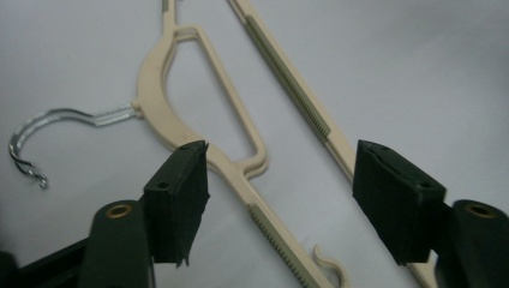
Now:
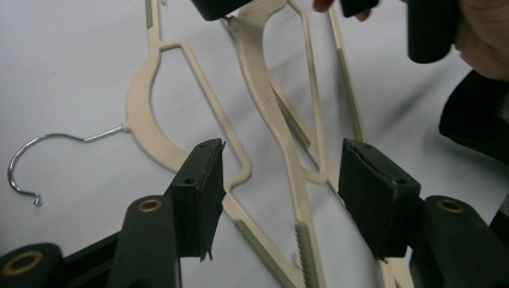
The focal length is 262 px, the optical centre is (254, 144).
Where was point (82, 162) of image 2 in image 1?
[88, 139]
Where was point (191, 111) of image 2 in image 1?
[204, 92]
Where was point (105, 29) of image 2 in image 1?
[119, 11]
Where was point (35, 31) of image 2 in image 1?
[49, 11]
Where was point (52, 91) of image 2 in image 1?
[62, 68]
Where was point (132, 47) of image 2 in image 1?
[146, 29]
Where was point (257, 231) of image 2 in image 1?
[273, 217]
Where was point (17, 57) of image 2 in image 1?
[29, 34]
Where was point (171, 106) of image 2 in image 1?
[183, 87]
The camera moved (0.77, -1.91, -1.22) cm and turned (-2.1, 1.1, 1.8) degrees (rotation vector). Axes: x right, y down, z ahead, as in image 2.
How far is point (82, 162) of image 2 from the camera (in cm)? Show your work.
Match in image 1: (88, 139)
Lens distortion: small
Without the rotation = (88, 139) rotated by (2.1, -1.1, -1.8) degrees = (80, 135)
Disparity in y = 135 − 162 = -27 px
Pixels from centre = 135 − 144 = -9 px
Depth = (focal length × move down − pixels from centre × move ahead) / disparity = (262 × (-1.91) − (-9) × (-1.22)) / (-27) = (-500.42 − 10.98) / (-27) = -511.4 / (-27) = 18.9 cm
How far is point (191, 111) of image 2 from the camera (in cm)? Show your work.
Match in image 1: (204, 92)
Lens distortion: small
Without the rotation = (204, 92) rotated by (2.1, -1.1, -1.8) degrees = (197, 83)
Disparity in y = 83 − 111 = -28 px
Pixels from centre = 83 − 144 = -61 px
Depth = (focal length × move down − pixels from centre × move ahead) / disparity = (262 × (-1.91) − (-61) × (-1.22)) / (-28) = (-500.42 − 74.42) / (-28) = -574.84 / (-28) = 20.5 cm
